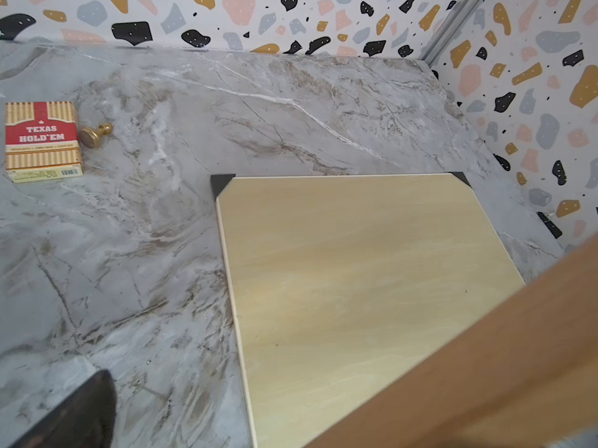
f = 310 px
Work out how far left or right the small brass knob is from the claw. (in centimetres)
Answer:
left 20.8 centimeters
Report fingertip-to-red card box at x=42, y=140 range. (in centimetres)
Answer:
around 36.6 centimeters
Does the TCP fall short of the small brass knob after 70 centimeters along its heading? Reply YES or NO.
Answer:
NO
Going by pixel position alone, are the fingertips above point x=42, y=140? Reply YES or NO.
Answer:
NO
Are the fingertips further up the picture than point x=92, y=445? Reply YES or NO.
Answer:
YES
